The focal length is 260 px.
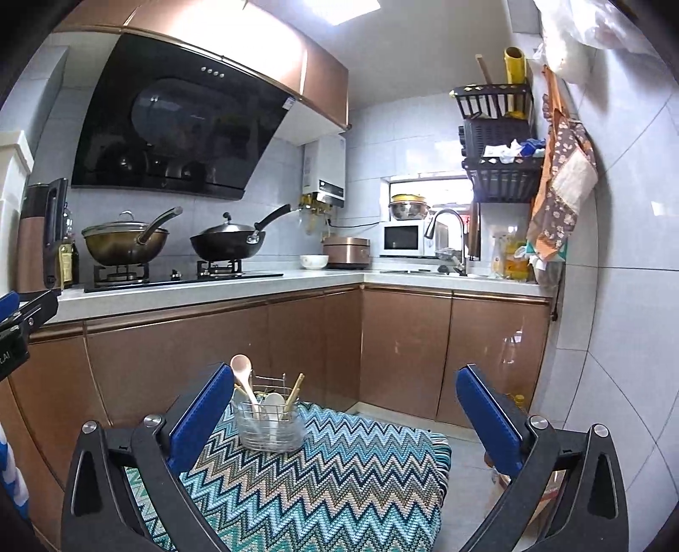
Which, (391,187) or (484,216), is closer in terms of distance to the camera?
(484,216)

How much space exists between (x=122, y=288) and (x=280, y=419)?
0.506 m

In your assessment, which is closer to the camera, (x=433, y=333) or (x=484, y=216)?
(x=433, y=333)

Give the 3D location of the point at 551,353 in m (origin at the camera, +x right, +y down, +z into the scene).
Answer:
(0.784, 0.245, 0.743)

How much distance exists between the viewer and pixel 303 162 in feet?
5.403

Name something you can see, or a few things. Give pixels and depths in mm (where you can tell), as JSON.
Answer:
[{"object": "zigzag-patterned cloth", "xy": [323, 480], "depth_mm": 402}, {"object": "utensil holder", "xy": [270, 425], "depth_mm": 464}, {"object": "pale long-handled spoon", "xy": [244, 374]}]

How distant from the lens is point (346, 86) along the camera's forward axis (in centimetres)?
128.5

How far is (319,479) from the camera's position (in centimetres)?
40.5

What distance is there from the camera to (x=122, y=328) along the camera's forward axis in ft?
1.389

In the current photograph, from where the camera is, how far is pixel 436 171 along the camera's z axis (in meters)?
1.593

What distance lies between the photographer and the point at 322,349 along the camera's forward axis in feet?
3.542

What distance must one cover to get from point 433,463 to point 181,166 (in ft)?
4.306

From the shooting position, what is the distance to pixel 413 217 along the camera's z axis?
5.516ft

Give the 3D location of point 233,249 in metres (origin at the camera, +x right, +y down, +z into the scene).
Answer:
(-0.416, -0.148, 0.906)

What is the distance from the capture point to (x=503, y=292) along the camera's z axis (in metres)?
0.944

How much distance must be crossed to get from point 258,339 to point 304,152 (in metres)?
1.377

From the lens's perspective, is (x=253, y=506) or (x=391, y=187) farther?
(x=391, y=187)

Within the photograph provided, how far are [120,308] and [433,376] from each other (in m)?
1.227
